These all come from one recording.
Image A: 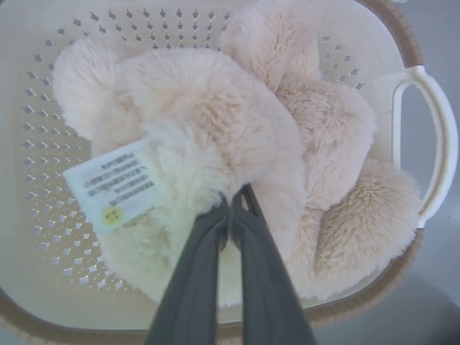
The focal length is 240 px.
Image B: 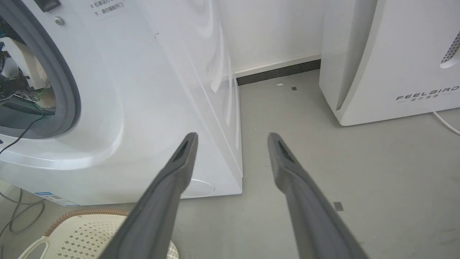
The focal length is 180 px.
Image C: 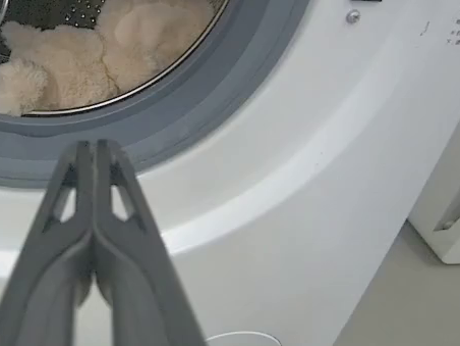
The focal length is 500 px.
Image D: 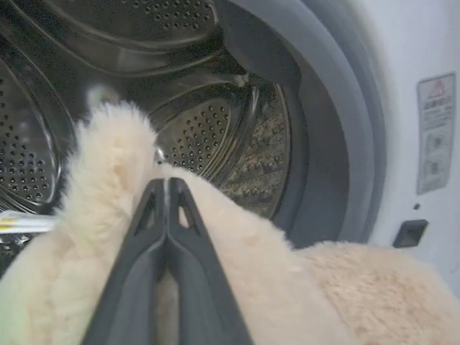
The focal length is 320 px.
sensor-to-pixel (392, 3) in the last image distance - 16.6 cm
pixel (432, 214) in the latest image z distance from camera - 25.2 cm
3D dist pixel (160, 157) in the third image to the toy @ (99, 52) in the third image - 17.3 cm
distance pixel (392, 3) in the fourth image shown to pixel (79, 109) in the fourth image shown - 45.0 cm
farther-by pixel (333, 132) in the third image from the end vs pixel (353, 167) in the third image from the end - 8.2 cm
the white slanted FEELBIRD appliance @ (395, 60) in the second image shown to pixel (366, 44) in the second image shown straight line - 6.6 cm
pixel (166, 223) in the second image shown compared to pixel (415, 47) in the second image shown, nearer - Pixel (166, 223) in the second image shown
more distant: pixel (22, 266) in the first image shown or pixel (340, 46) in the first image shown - Pixel (340, 46) in the first image shown
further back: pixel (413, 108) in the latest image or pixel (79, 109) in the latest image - Pixel (79, 109) in the latest image
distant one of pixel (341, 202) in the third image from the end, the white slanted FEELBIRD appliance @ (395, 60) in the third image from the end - Pixel (341, 202) in the third image from the end
